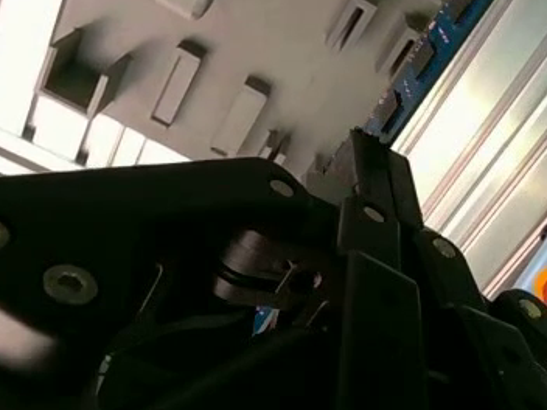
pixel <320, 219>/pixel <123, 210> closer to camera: Pixel <123, 210>
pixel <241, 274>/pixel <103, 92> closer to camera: Pixel <241, 274>
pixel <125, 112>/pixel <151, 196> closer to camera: Pixel <151, 196>
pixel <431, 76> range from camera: 163mm
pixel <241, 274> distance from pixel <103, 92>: 298mm
